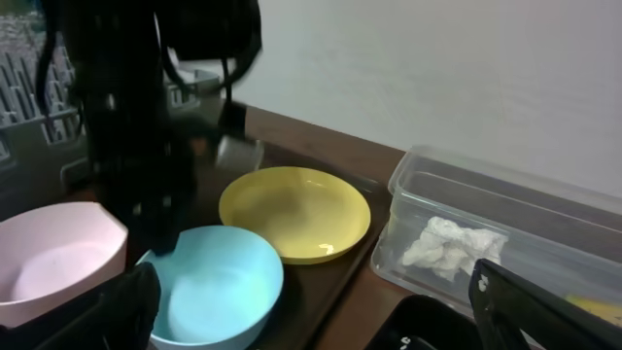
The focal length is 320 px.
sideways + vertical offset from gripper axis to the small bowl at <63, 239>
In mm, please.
left by 250 millimetres, down by 122 millimetres
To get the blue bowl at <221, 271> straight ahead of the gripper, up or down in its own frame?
down
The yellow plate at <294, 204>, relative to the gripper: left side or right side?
left
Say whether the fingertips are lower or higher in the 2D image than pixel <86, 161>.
lower
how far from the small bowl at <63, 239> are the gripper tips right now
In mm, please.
335 millimetres
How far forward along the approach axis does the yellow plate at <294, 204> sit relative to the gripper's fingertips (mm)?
291 millimetres
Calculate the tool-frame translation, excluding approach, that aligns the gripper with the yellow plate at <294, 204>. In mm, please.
left by 19 millimetres, down by 139 millimetres
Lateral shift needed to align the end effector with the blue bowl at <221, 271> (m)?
left by 0.085 metres
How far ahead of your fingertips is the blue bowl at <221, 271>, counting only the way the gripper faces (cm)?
16.4 centimetres
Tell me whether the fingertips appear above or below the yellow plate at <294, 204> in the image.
below
